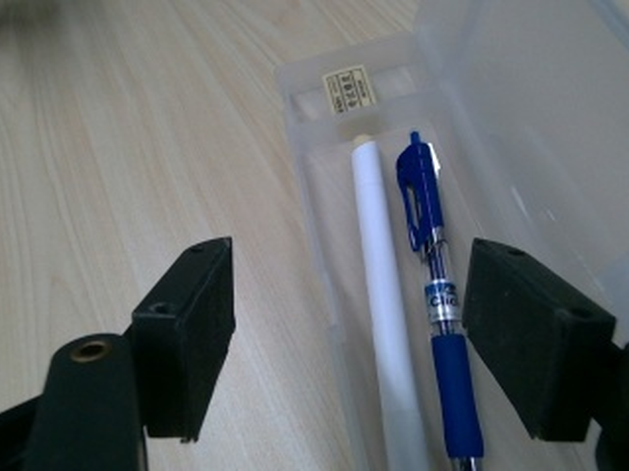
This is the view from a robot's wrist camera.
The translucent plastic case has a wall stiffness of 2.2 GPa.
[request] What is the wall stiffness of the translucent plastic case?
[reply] 2.2 GPa
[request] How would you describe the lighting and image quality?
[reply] Dim, soft lighting; slightly grainy
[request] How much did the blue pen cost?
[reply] The photo can't tell us what the pen cost.
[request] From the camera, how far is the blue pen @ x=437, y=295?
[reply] 15.6 centimetres
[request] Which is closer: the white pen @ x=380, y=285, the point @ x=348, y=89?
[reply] The white pen
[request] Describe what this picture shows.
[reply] Two dark gripper fingers are positioned over a pale wood-grain surface and an open translucent plastic case holding a blue pen and a slim white stick-like object.
